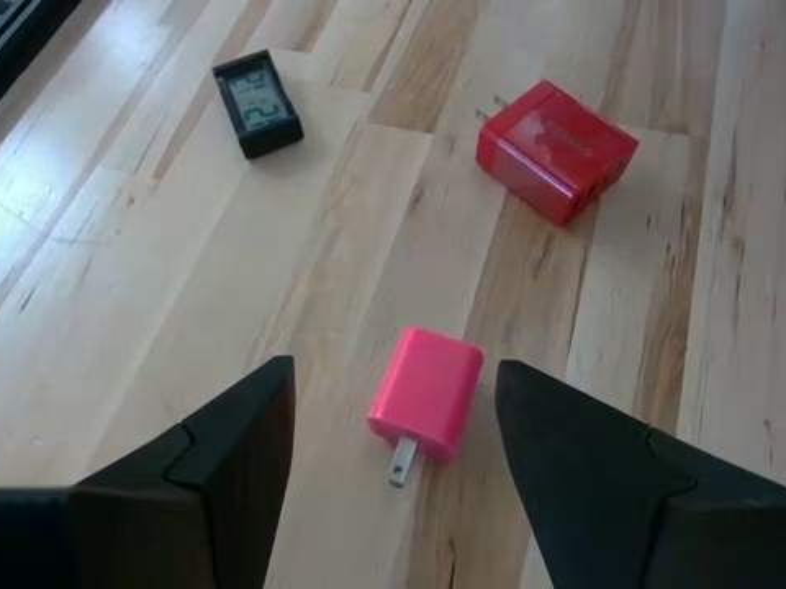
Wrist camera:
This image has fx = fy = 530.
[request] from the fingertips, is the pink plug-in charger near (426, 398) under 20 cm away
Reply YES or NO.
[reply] YES.
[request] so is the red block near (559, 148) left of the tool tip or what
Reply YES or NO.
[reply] NO.
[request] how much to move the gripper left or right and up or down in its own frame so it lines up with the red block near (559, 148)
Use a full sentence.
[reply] To line the gripper up with the red block near (559, 148) in its own frame, it should move 0.09 m to the right and 0.04 m up.
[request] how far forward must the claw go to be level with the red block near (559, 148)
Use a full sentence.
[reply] Moving straight along its axis, the tool tip reaches the level of the red block near (559, 148) after 0.15 m.
